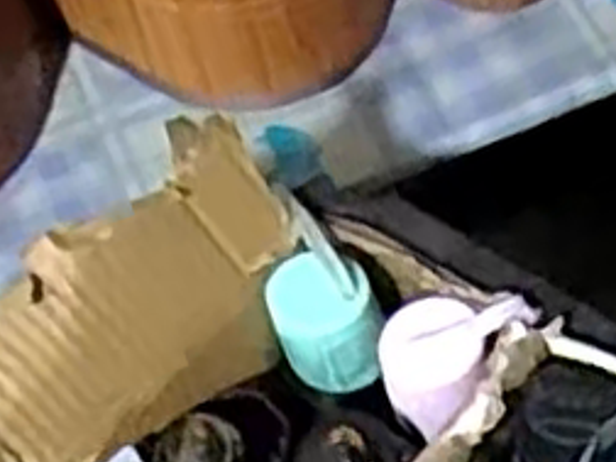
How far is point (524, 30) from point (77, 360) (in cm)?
35.1

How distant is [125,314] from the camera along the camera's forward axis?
55.1cm

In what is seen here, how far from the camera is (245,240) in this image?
57.0 centimetres

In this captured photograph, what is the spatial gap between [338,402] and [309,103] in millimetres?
229

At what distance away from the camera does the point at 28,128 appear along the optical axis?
78.5 cm

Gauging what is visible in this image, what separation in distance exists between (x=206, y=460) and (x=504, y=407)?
0.119 m

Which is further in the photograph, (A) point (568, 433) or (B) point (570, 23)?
(B) point (570, 23)

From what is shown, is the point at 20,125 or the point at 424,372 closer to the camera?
the point at 424,372

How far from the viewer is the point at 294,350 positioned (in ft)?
1.878

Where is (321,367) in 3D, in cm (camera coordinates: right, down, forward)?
(0.5, 5.3, 56.6)

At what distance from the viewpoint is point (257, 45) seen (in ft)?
2.413

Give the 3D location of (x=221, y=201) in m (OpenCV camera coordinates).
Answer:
(-0.033, -0.011, 0.564)

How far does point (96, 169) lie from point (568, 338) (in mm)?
321

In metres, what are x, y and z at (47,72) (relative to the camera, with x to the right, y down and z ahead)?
(-0.137, -0.084, 0.799)

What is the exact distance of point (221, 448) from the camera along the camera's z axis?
562 mm

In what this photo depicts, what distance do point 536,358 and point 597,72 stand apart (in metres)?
0.270

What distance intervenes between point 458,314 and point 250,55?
0.787 feet

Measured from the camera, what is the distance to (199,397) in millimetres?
574

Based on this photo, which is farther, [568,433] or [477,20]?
[477,20]

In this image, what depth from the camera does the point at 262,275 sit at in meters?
0.575

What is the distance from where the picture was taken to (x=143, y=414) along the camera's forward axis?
55.8 centimetres
